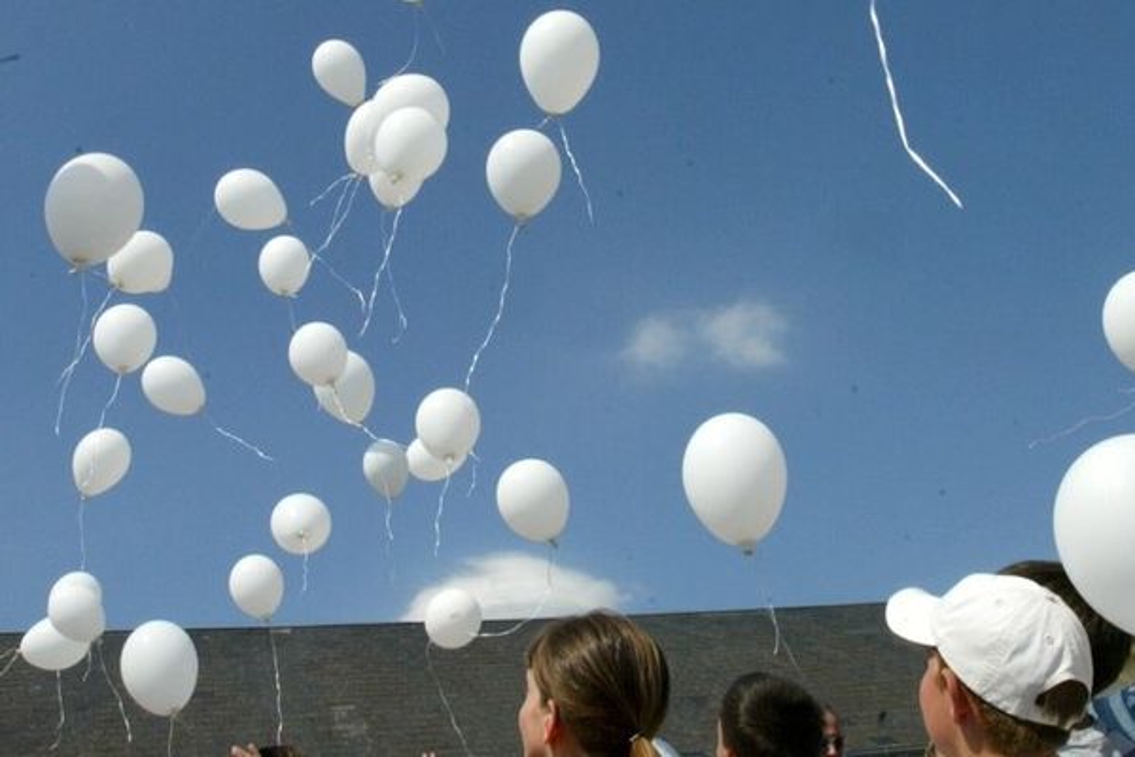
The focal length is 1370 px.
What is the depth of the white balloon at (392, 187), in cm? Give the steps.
Edges: (367, 178), (419, 191)
Actual size ≈ 27.7 cm
Size in the image = √((419 − 367)² + (191 − 178)²) = 54 px
Depth = focal length × actual size ÷ size in the image = 1370 × 27.7 ÷ 54 = 702.8 cm
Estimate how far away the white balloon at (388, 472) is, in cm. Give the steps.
Edges: (385, 439), (386, 498)
Actual size ≈ 35.4 cm
Size in the image = √((386 − 385)² + (498 − 439)²) = 59 px
Depth = focal length × actual size ÷ size in the image = 1370 × 35.4 ÷ 59 = 822.0 cm
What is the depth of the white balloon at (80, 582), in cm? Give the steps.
Edges: (50, 588), (103, 593)
Actual size ≈ 30.9 cm
Size in the image = √((103 − 50)² + (593 − 588)²) = 53 px
Depth = focal length × actual size ÷ size in the image = 1370 × 30.9 ÷ 53 = 798.7 cm
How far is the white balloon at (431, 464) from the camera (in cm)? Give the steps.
Edges: (407, 446), (459, 469)
Actual size ≈ 33.6 cm
Size in the image = √((459 − 407)² + (469 − 446)²) = 57 px
Depth = focal length × actual size ÷ size in the image = 1370 × 33.6 ÷ 57 = 807.6 cm
